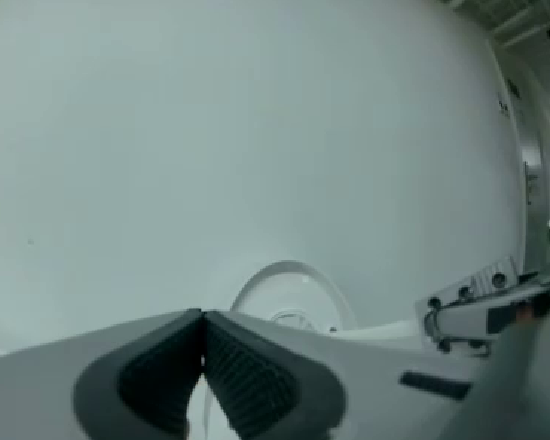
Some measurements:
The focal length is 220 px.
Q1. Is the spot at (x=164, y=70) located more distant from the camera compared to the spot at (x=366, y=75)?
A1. no

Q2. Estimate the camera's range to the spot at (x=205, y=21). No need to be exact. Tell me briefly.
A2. The spot at (x=205, y=21) sits about 55 cm away.

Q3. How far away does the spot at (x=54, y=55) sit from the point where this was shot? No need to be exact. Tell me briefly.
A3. 37 cm.

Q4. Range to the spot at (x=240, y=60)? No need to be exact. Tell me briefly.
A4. The depth is 59 cm.

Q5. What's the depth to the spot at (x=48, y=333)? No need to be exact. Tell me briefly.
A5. 41 cm or so.

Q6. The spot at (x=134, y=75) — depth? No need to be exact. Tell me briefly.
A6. That's 48 cm.

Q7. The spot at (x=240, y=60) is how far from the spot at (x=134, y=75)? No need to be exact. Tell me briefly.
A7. Around 33 cm.

